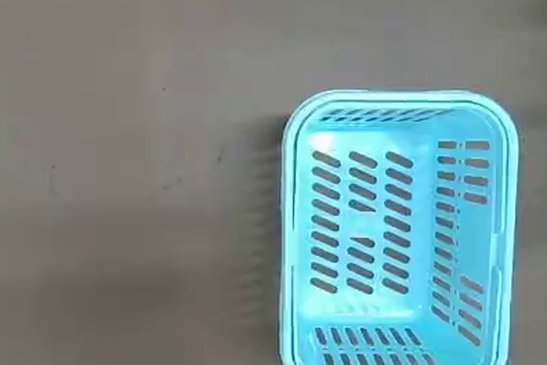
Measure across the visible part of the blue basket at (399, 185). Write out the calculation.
True size: about 19.8 cm
Edge pixels: (283, 244), (512, 247)
Size in the image = sqrt((512 - 283)^2 + (247 - 244)^2) = 229 px
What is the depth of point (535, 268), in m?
0.614
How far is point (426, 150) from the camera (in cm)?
59.8
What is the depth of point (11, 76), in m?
0.611
